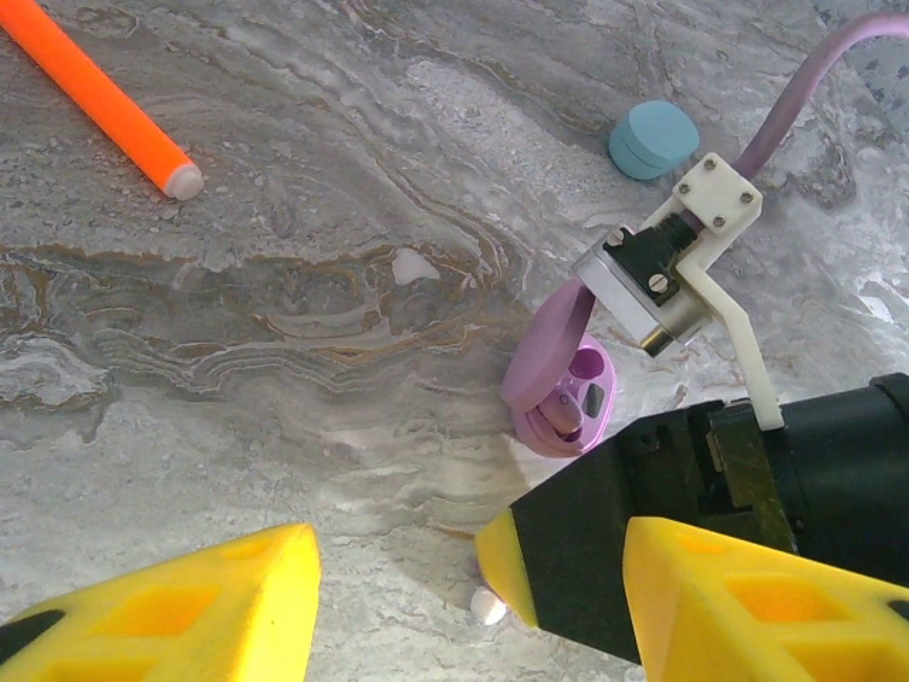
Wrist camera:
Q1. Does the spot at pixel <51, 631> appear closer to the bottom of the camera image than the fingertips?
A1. Yep.

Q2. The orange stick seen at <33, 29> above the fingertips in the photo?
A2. Yep.

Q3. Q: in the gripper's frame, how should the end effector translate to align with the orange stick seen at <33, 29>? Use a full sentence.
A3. You point straight at the orange stick after moving 15.9 centimeters left and 8.8 centimeters up.

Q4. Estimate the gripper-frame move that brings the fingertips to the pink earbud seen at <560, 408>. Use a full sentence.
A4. In the gripper frame, the offset from the fingertips to the pink earbud seen at <560, 408> is 3.6 centimeters right, 4.6 centimeters down and 11.8 centimeters forward.

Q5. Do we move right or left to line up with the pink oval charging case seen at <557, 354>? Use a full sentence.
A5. The pink oval charging case lies to the gripper's right.

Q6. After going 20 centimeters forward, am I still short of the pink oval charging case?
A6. nope

